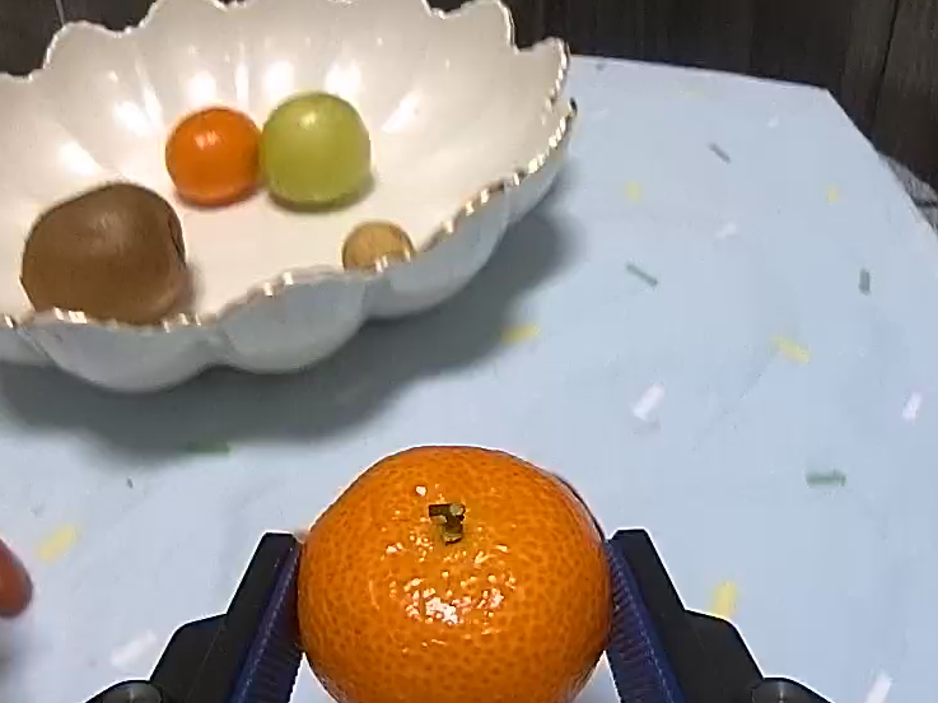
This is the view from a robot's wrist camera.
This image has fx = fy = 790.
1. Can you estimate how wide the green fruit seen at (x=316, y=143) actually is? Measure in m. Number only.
0.046
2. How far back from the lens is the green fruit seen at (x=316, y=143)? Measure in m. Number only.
0.307
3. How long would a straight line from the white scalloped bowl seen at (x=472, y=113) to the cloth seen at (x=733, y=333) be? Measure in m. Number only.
0.157
